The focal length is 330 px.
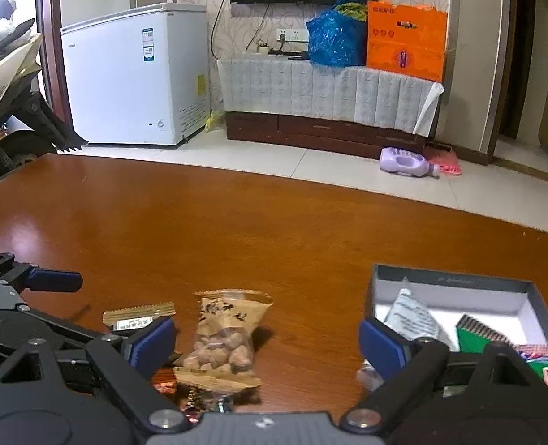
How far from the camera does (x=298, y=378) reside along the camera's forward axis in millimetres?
227

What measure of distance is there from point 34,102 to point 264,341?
3.986 feet

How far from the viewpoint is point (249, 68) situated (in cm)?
171.4

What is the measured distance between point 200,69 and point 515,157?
246.2 cm

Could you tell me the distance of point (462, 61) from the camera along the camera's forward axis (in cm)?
164.2

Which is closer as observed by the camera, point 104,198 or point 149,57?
point 104,198

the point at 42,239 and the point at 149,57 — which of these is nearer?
the point at 42,239

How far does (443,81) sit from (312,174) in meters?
1.111

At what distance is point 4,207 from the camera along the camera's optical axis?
44.3cm

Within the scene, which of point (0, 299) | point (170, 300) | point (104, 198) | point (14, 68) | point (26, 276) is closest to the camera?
point (0, 299)

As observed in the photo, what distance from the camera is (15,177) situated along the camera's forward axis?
550 millimetres

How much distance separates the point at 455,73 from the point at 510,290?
197.4cm

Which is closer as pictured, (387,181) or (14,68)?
(14,68)

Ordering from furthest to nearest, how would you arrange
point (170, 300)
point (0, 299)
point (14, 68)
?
1. point (14, 68)
2. point (170, 300)
3. point (0, 299)

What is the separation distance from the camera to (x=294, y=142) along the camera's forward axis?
1.894 meters

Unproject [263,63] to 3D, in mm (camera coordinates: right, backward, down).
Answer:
(-50, -1674, -868)

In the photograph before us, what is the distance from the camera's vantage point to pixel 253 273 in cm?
32.4

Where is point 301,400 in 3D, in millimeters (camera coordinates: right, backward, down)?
(21, -211, 126)

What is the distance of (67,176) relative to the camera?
526 mm

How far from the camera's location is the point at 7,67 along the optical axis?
71.3cm

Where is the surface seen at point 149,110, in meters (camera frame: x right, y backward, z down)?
(-0.724, -1.795, -0.671)

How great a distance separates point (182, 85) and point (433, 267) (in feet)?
6.127

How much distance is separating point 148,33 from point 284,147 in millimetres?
1032
